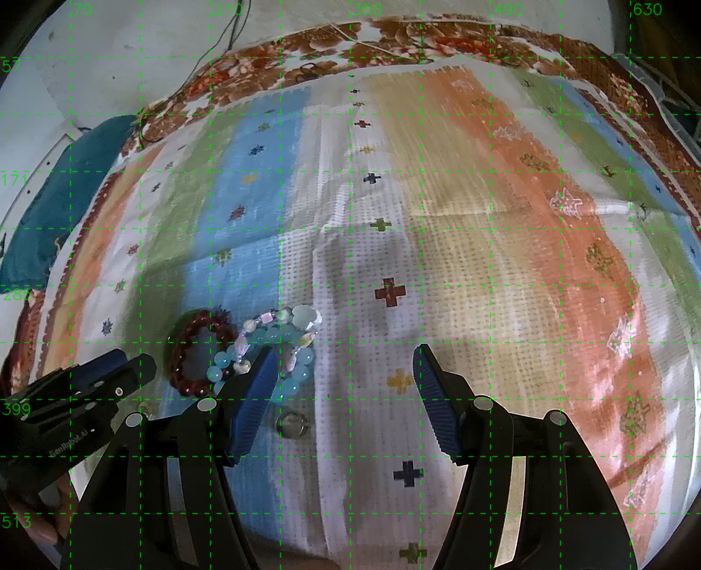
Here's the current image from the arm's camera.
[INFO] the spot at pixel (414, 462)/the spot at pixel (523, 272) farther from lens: The spot at pixel (523, 272).
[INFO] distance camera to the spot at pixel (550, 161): 8.7 in.
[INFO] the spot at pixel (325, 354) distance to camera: 6.7 in.
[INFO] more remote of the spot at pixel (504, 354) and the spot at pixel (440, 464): The spot at pixel (504, 354).
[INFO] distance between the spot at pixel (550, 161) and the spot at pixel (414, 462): 12.7 in.
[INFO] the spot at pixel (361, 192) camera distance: 9.0 in.
